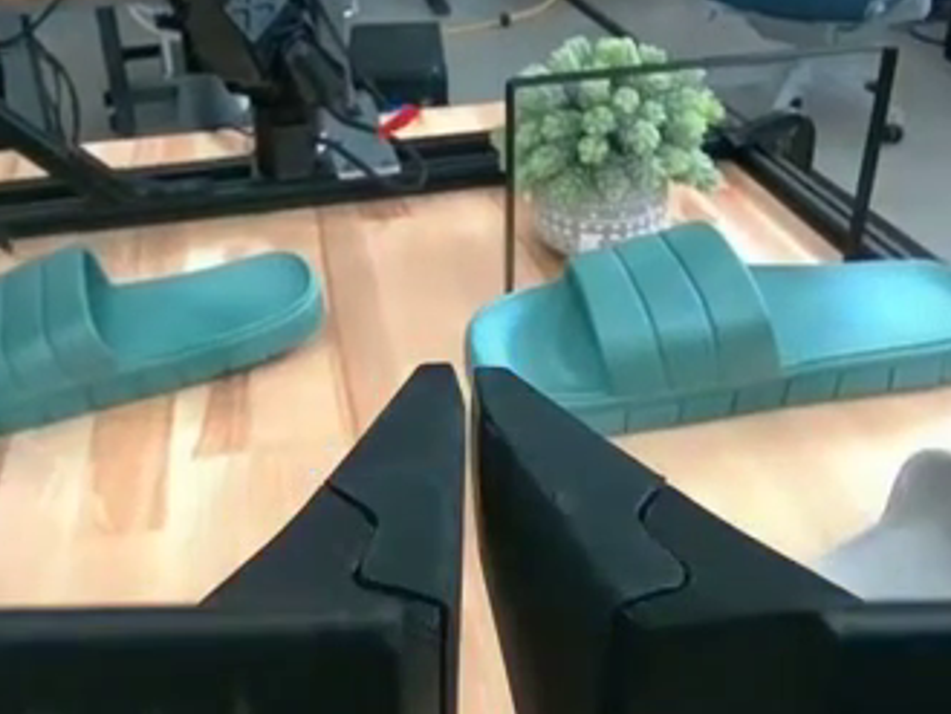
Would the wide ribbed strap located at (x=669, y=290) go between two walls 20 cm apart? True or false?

true

